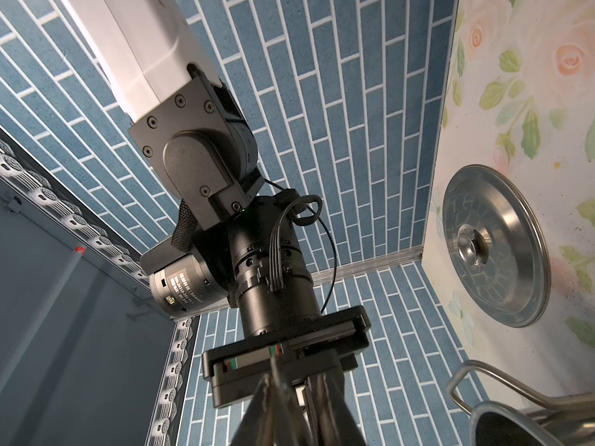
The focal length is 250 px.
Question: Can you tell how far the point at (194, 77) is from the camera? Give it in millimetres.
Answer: It's roughly 152 mm from the lens.

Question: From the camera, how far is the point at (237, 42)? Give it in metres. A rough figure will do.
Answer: 0.44 m or so.

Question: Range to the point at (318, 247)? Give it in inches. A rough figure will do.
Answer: I'd estimate 30 in.

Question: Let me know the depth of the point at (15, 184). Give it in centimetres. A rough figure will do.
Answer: Looks like 54 cm.

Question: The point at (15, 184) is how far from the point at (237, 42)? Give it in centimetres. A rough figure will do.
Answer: They're about 56 cm apart.

